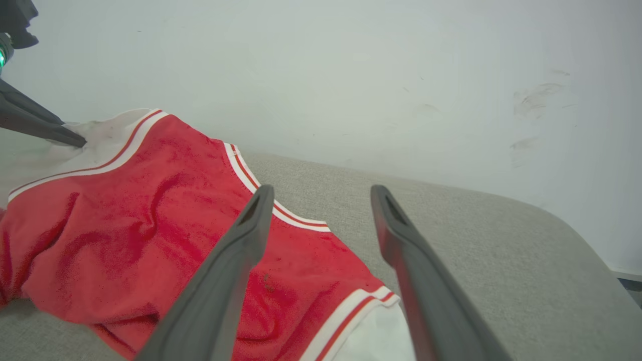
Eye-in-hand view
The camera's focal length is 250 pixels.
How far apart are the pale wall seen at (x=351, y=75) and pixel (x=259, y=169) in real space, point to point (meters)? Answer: 0.282 meters
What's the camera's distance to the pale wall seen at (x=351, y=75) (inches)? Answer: 19.5 inches
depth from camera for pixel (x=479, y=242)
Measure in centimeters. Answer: 27.9 centimeters
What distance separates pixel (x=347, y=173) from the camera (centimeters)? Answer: 38.6 centimeters
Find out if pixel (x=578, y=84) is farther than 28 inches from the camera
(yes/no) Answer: no
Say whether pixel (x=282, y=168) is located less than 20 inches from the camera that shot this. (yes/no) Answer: yes
